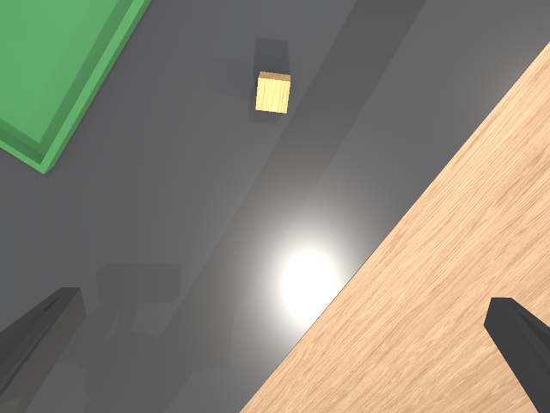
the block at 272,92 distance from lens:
13.3 inches
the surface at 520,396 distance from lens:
73.9 inches
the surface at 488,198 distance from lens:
55.2 inches
